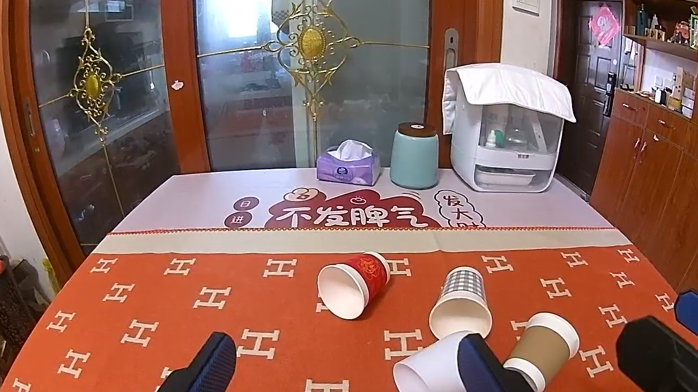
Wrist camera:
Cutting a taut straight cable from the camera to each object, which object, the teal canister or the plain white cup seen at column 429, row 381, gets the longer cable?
the teal canister
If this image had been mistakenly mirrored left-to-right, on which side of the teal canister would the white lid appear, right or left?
left
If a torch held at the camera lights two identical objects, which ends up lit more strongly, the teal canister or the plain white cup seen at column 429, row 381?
the plain white cup
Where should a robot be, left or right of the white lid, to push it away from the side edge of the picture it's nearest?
right
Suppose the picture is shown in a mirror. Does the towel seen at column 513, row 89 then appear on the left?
yes
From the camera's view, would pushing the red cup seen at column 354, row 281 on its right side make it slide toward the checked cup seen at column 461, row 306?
no
